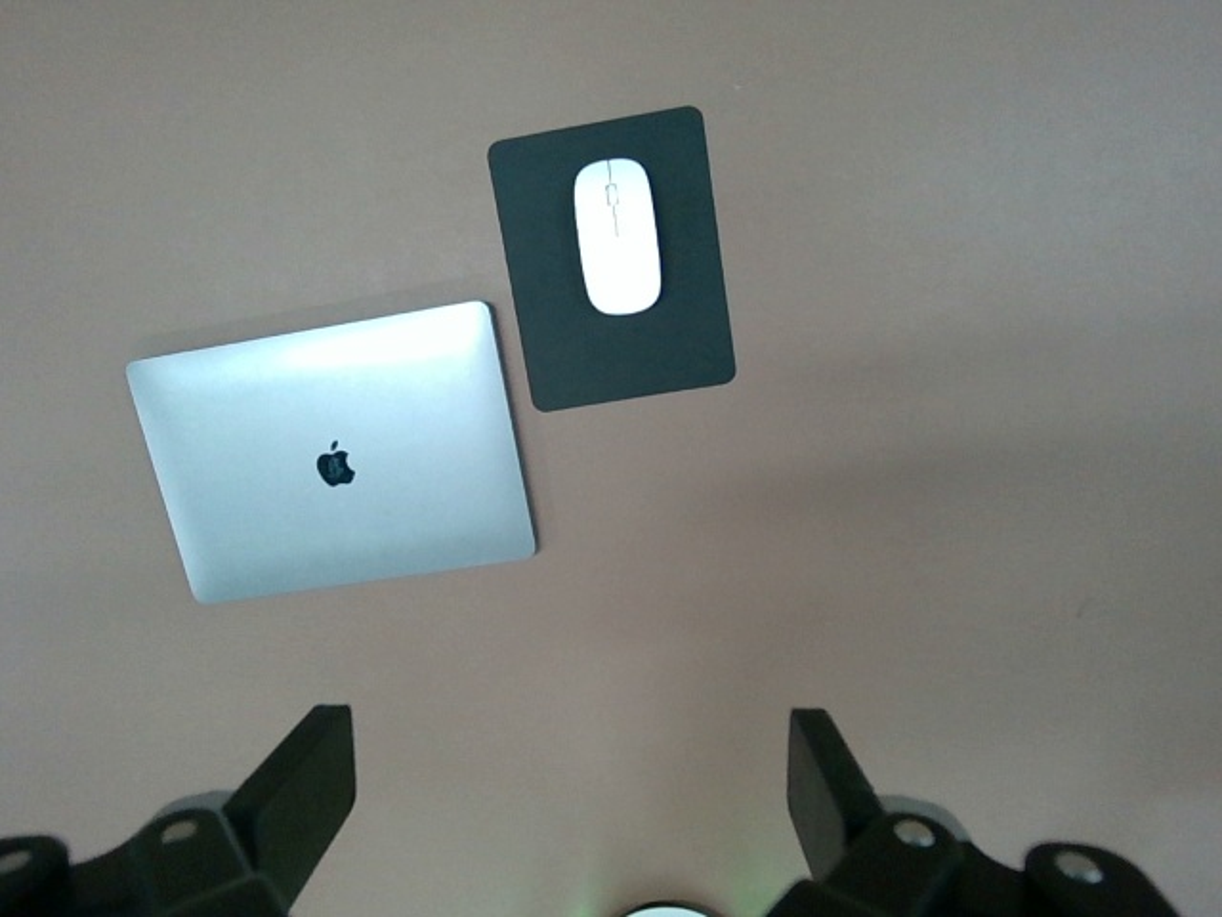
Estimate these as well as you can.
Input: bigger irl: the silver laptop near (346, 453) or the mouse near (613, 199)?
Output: The silver laptop.
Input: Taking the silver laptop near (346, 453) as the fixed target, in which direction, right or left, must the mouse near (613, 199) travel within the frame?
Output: Left.
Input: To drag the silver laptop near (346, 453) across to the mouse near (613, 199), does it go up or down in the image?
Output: Up.
